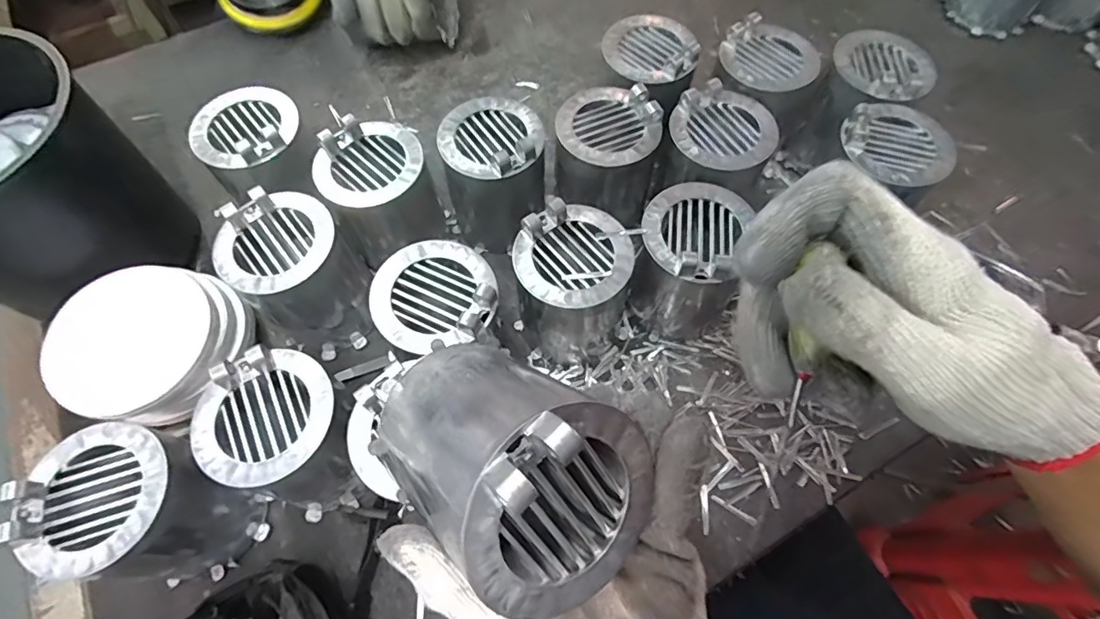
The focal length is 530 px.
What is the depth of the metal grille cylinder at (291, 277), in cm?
43.4
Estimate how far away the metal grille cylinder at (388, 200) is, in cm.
46.6
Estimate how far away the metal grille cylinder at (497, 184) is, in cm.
47.5
